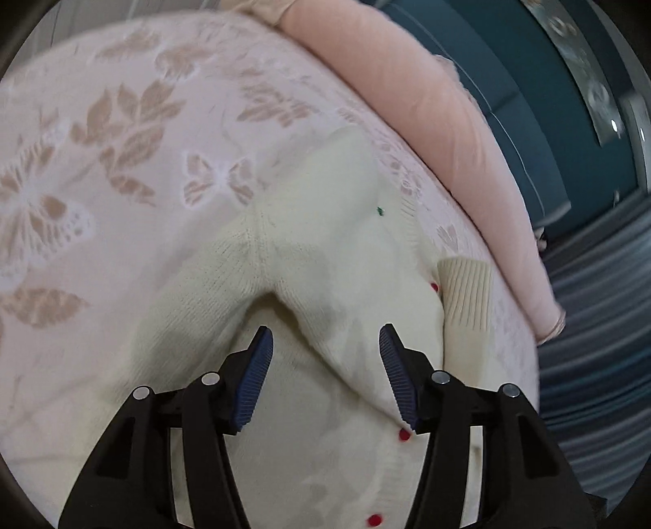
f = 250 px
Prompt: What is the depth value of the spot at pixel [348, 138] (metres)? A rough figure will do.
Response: 0.22 m.

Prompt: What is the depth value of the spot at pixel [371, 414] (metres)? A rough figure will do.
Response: 0.17 m.

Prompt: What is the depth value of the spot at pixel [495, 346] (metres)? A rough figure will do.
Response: 0.41 m.

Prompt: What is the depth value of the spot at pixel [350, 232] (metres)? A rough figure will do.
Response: 0.19 m.

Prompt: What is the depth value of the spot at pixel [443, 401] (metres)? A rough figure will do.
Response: 0.06 m.

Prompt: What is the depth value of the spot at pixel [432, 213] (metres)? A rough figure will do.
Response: 0.40 m.

